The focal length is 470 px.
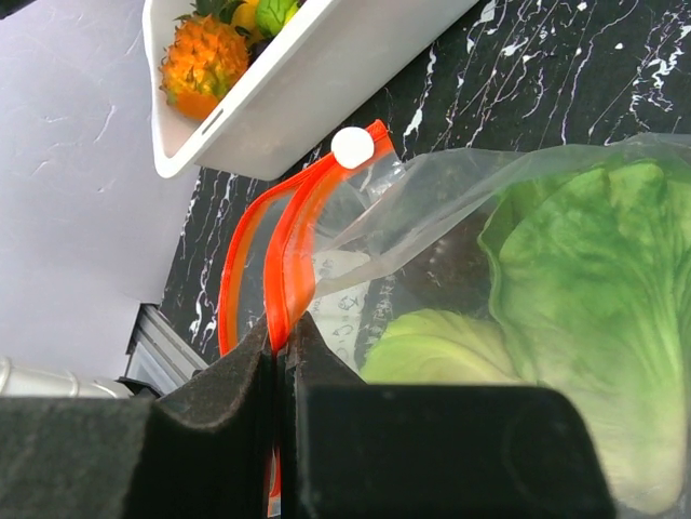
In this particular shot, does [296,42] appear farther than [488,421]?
Yes

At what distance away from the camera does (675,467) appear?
0.894ft

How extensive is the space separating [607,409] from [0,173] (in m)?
0.695

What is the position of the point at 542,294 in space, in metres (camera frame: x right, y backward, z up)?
(0.120, -0.296, -0.022)

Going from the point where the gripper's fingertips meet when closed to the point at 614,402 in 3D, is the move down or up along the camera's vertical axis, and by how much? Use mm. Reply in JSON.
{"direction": "down", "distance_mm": 64}

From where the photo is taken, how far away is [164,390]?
0.687 metres

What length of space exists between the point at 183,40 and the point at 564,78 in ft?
1.202

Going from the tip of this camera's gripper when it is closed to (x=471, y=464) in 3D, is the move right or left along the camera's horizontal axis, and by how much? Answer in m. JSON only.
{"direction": "right", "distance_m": 0.029}

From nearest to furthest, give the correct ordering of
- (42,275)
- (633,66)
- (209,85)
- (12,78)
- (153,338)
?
(633,66), (209,85), (12,78), (42,275), (153,338)

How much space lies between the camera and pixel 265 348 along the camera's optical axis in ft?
0.370

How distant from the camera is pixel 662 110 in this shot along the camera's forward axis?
0.322 meters

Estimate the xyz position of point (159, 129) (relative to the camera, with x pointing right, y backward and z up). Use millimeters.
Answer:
(-207, -505, 145)

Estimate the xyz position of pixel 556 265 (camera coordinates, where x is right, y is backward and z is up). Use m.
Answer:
(0.128, -0.296, -0.004)

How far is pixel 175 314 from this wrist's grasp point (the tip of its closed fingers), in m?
0.605

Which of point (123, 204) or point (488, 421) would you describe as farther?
point (123, 204)

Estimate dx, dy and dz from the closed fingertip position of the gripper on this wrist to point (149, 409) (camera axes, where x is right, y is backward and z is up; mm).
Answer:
(4, 109, 6)

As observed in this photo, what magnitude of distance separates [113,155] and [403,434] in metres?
0.733

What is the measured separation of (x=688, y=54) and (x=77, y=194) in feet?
2.255

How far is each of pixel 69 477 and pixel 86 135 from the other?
2.345 ft

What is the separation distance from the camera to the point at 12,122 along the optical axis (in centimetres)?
56.3

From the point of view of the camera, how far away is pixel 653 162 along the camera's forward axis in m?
0.307

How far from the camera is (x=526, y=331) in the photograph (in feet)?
0.966

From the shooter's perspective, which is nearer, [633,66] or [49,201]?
[633,66]

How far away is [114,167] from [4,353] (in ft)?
1.037

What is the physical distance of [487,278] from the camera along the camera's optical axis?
0.989ft

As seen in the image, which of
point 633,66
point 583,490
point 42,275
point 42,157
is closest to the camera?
point 583,490

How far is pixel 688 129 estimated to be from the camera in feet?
1.020
